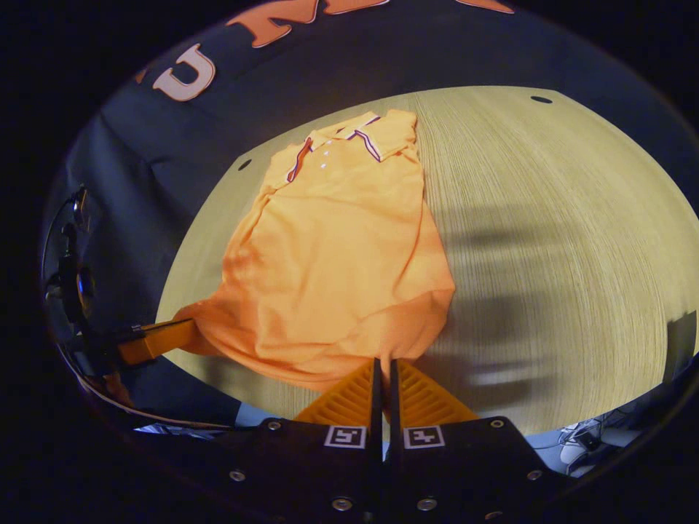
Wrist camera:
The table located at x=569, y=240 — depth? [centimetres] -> roughly 13.3 centimetres
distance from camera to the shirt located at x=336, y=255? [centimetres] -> roughly 22.7 centimetres
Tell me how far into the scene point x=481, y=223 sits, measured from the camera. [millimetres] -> roughly 183 millimetres
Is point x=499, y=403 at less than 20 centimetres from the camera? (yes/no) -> yes
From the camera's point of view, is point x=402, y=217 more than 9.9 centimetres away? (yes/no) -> yes
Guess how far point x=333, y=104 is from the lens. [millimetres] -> roughly 525 millimetres
